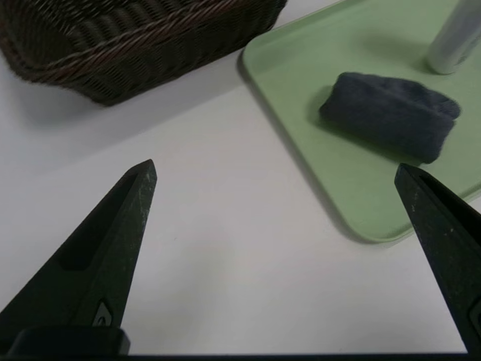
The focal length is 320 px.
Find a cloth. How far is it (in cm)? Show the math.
Pixel: (388, 113)
Edges: (333, 86), (446, 136)
Apparent size = sqrt((446 - 333)^2 + (136 - 86)^2) = 124 px
True size: about 11.0 cm
Depth = focal length * true size / apparent size = 320 * 11.0 / 124 = 28.4 cm
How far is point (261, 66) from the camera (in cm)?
37.6
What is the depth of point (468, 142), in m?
0.33
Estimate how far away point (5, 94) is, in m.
0.39
